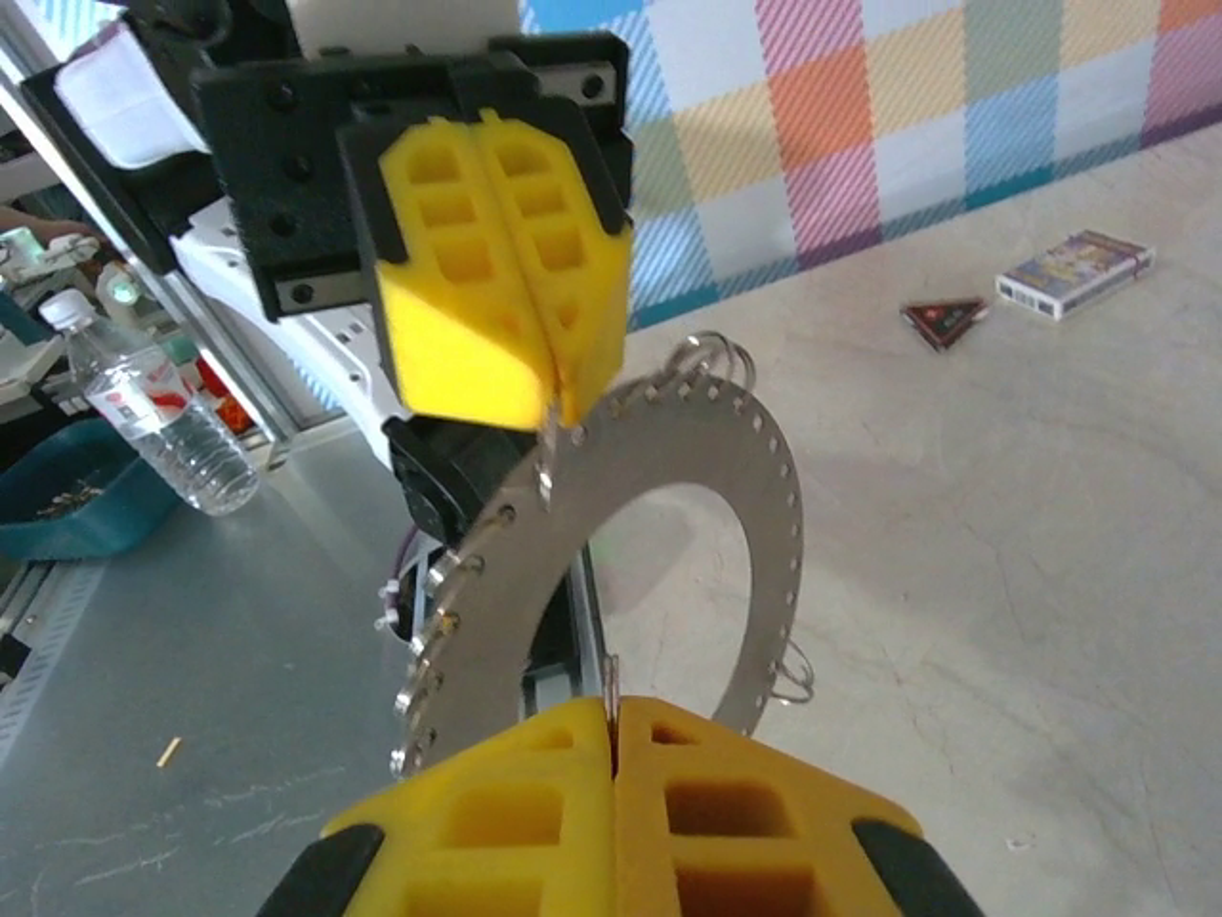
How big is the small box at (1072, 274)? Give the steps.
Real span ≈ 9.1 cm
Edge pixels: (1019, 303), (1130, 243)
Span in the image = √((1130 - 1019)² + (303 - 243)²) = 126 px
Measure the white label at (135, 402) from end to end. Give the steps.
Real span ≈ 6.6 cm
Edge pixels: (110, 421), (176, 372)
Span in the image = √((176 - 110)² + (421 - 372)²) = 82 px
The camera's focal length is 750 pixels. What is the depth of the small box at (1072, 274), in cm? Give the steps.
Depth = focal length · real span / span in the image = 750 · 9.1 / 126 = 54.2 cm
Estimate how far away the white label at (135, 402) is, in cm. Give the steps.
Depth = focal length · real span / span in the image = 750 · 6.6 / 82 = 60.4 cm
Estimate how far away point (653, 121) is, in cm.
66.1
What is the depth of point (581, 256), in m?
0.15
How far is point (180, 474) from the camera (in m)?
0.67
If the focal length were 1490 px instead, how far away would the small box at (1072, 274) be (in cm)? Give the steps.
Depth = focal length · real span / span in the image = 1490 · 9.1 / 126 = 107.6 cm
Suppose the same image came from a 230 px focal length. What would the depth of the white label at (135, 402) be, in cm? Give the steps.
Depth = focal length · real span / span in the image = 230 · 6.6 / 82 = 18.5 cm
